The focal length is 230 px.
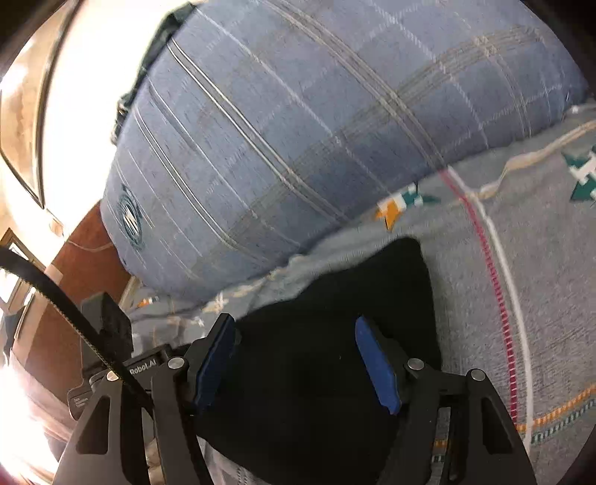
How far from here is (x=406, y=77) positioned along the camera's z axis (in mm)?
163

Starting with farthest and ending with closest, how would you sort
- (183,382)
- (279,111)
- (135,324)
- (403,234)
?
1. (135,324)
2. (279,111)
3. (403,234)
4. (183,382)

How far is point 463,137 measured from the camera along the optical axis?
18.1 cm

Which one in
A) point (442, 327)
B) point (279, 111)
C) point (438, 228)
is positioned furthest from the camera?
point (279, 111)

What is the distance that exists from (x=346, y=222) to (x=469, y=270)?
195 millimetres

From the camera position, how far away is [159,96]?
266 mm

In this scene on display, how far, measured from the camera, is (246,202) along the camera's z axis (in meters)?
0.319

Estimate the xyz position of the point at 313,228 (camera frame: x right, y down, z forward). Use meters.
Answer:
(0.028, -0.041, 0.322)

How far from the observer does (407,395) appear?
6.2 cm

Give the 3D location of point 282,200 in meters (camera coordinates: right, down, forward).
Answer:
(-0.016, -0.077, 0.301)

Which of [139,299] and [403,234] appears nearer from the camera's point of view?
[403,234]

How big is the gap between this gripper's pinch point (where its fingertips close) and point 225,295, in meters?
0.349

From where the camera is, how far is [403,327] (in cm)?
11.2

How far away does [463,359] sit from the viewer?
3.93 inches

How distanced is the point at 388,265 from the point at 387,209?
146 mm

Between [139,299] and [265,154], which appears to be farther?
[139,299]

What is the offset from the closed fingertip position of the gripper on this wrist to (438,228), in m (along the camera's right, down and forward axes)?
(0.130, -0.063, 0.049)

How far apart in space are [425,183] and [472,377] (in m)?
0.235

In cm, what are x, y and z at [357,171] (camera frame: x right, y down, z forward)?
(7.6, -10.2, 25.2)

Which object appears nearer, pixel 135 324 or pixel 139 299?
pixel 135 324

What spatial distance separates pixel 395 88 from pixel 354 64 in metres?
0.051

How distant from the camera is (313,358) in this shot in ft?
0.408

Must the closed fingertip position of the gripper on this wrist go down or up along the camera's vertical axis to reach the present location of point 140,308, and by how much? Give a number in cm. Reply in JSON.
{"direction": "down", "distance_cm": 10.5}

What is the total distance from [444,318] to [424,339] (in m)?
0.037

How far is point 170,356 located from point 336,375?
10.8 centimetres

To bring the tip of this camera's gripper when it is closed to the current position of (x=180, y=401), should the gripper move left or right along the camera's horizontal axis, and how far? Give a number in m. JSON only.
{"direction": "left", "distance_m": 0.039}

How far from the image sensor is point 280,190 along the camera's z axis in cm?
29.3
